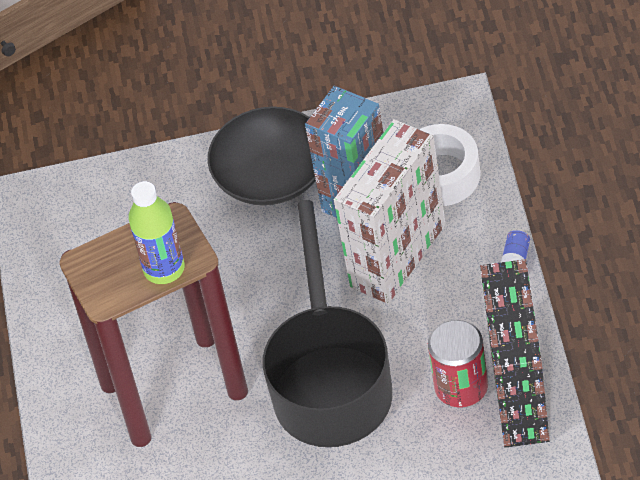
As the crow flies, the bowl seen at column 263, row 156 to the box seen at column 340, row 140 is 0.27 meters.
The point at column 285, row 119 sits 4.28 meters from the camera.
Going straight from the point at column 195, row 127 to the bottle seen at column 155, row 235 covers 1.71 meters.
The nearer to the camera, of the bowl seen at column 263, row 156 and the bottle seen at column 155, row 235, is the bottle.
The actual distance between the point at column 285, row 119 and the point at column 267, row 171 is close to 0.08 meters.
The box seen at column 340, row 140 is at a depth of 4.03 meters.
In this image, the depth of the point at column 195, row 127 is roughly 5.41 meters.
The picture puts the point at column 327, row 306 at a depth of 3.99 meters.
